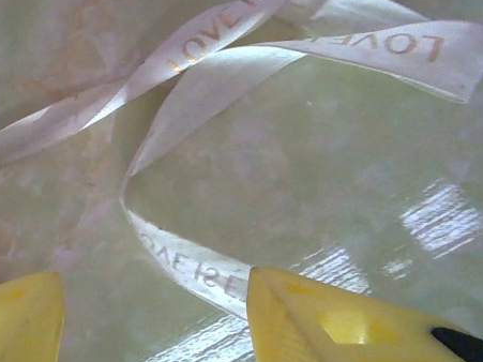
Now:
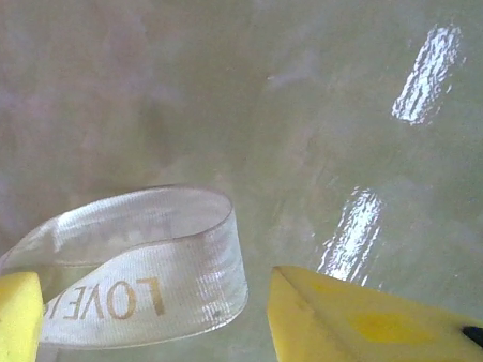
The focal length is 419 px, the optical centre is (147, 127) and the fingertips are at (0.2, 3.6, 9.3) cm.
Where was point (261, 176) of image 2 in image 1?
out of view
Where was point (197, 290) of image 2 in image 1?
[466, 59]
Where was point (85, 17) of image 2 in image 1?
out of view
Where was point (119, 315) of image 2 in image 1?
[395, 50]
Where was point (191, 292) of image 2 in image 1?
[461, 58]
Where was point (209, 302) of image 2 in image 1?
[465, 74]
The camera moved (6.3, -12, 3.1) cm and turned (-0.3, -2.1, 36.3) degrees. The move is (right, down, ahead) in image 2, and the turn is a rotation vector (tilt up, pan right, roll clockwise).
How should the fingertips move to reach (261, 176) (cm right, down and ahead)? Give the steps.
Same point in image 1: out of view, so can't triangulate
Estimated depth ≈ 12.0 cm
Right of the camera = (x - centre x) · depth / focal length = (261 - 147) · 12.0 / 419 = 3.3 cm
Down from the camera = (y - centre y) · depth / focal length = (176 - 127) · 12.0 / 419 = 1.4 cm
From the fingertips = (right, down, depth) - fingertips = (3.3, 1.4, 12.0) - (0.2, 3.6, 9.3) = (3.1, -2.2, 2.7) cm
Between the fingers? no
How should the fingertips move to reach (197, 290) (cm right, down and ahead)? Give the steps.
Same point in image 1: (466, 59)
Lens distortion: small
With the camera's turn undone = (466, 59) rotated by (0.3, 2.1, -36.3) degrees = (384, -130)
Disparity in y = -130 - 290 = -420 px
Pixels from centre = -130 - 127 = -257 px
Depth = (focal length · move down - pixels from centre · move ahead) / disparity = (419 · (-12) - (-257) · 3.1) / (-420) = (-5028 - (-796.7)) / (-420) = -4231.3 / (-420) = 10.1 cm
Right of the camera = (x - centre x) · depth / focal length = (197 - 147) · 10.1 / 419 = 1.2 cm
Down from the camera = (y - centre y) · depth / focal length = (290 - 127) · 10.1 / 419 = 3.9 cm
From the fingertips = (right, down, depth) - fingertips = (1.2, 3.9, 10.1) - (0.2, 3.6, 9.3) = (1.0, 0.3, 0.8) cm
Between the fingers? maybe
